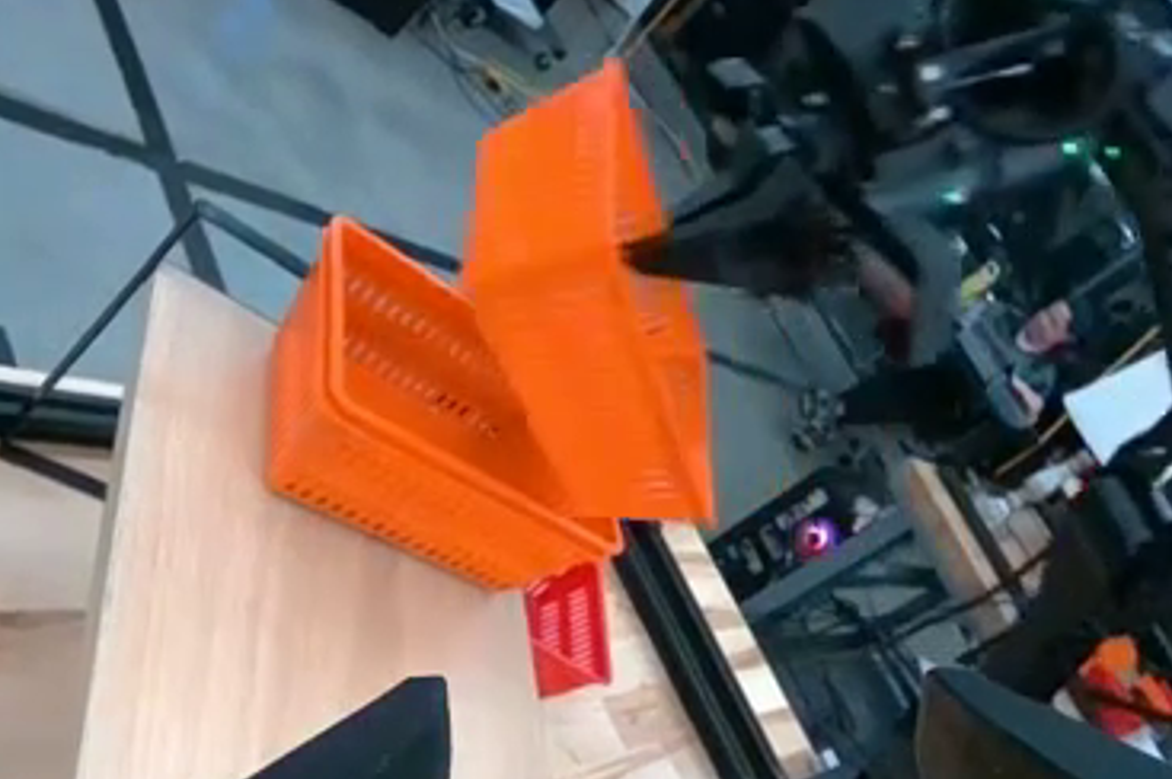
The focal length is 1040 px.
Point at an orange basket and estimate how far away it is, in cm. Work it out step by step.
Pixel: (589, 324)
Edges: (526, 113), (641, 515)
Size in the image = √((641 − 526)² + (515 − 113)²) = 418 px
True size ≈ 17.2 cm
Depth = focal length × true size / size in the image = 1040 × 17.2 / 418 = 42.8 cm
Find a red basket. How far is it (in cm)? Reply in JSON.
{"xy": [582, 662], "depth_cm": 71.9}
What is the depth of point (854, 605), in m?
2.845
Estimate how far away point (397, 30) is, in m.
3.571
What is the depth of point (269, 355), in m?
0.443
